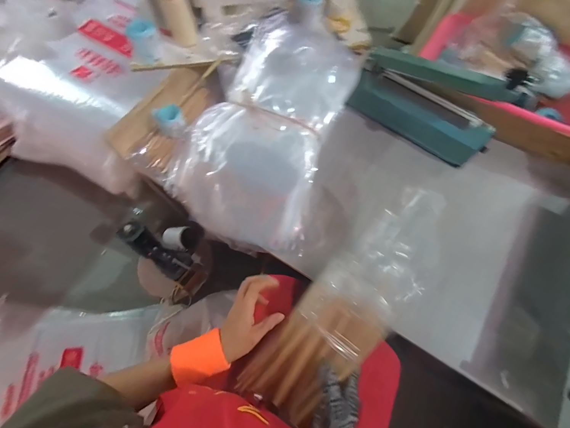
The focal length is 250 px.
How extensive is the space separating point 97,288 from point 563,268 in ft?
4.25

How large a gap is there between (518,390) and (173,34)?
0.92 metres

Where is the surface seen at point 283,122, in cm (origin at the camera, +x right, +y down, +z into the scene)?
(-0.2, -17.8, 48.9)

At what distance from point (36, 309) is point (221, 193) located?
109.9 centimetres

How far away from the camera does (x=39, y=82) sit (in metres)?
0.68

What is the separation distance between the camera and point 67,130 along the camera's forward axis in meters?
0.70

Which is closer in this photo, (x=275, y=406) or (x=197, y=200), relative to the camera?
(x=275, y=406)

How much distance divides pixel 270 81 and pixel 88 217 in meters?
1.03

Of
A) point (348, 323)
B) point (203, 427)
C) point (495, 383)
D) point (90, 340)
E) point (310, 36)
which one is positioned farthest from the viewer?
point (90, 340)

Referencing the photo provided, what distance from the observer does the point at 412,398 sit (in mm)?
763

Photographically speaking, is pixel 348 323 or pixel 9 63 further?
pixel 9 63

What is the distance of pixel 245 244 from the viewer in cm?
49.2

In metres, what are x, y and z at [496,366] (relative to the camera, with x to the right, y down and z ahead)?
(0.343, 0.246, 0.409)

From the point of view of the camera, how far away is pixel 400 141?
57.8 centimetres

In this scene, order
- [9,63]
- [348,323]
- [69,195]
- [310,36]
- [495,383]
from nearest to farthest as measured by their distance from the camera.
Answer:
[348,323], [495,383], [310,36], [9,63], [69,195]

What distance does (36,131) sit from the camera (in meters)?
0.71

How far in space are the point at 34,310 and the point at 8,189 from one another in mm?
492

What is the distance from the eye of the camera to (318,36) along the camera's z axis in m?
0.55

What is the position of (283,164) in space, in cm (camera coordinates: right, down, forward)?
(-0.2, -9.1, 46.5)

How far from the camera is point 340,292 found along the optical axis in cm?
37.7

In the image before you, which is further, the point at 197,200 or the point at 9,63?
the point at 9,63

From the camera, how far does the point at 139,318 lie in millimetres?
866

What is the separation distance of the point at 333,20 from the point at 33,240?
131.9 cm
